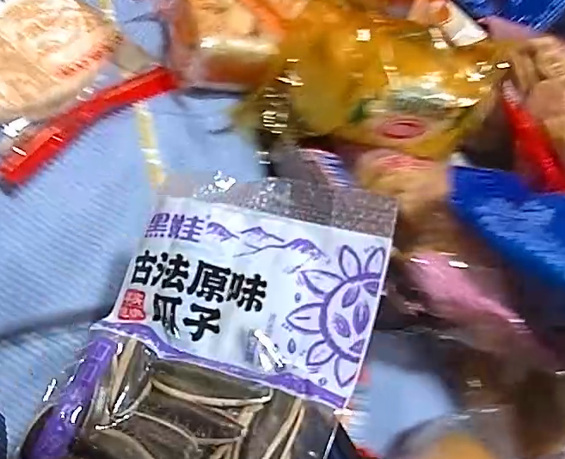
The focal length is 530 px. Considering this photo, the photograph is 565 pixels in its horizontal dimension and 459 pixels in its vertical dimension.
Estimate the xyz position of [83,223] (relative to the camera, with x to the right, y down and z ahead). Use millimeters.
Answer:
(-69, -3, 176)

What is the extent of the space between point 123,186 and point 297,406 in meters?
0.113

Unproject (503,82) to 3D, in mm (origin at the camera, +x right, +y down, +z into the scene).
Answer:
(117, -76, 251)

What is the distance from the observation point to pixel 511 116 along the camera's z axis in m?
0.242

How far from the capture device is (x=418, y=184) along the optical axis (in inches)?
8.06

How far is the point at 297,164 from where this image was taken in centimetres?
21.5

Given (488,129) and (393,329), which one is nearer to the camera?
(393,329)

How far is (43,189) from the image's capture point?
175 mm

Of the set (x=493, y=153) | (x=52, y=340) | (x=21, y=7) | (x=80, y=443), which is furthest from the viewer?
(x=493, y=153)

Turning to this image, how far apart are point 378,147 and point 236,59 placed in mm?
68

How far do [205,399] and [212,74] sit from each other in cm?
14.5

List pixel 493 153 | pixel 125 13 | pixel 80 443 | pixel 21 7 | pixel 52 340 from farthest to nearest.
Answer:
pixel 493 153
pixel 125 13
pixel 21 7
pixel 52 340
pixel 80 443

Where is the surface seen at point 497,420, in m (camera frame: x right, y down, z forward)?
(0.095, 0.076, 0.201)

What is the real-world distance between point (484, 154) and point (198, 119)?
14.7 cm

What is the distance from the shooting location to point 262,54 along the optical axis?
211 millimetres

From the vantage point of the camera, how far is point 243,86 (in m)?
0.222

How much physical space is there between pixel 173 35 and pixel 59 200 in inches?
3.78

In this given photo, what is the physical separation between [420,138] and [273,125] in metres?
0.063

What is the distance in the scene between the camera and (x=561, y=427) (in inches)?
7.80

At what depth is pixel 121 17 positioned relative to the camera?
225mm

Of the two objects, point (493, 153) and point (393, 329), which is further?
point (493, 153)

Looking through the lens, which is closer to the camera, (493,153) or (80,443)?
(80,443)

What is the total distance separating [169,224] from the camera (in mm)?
139
